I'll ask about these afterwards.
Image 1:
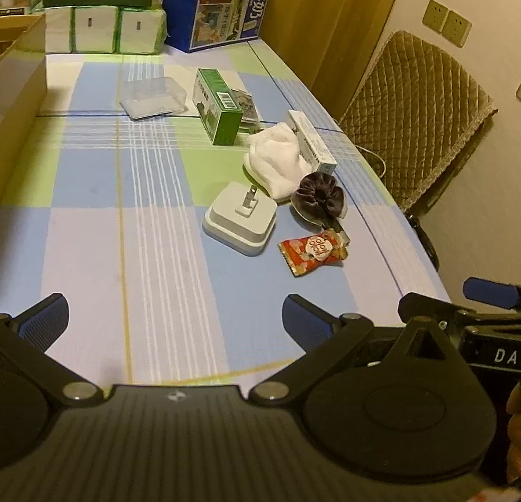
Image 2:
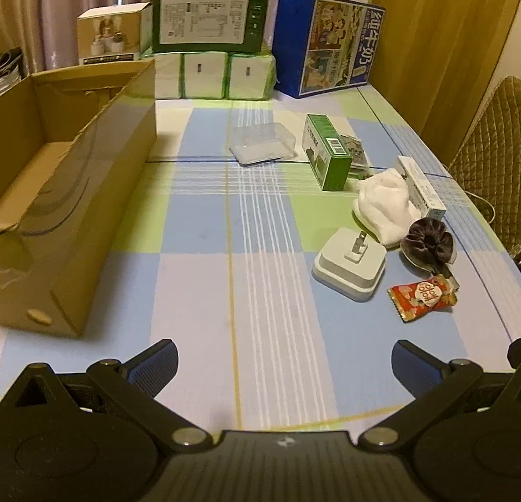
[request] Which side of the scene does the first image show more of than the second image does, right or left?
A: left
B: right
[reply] B: right
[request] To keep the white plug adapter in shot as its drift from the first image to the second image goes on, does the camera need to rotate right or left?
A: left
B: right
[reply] B: right
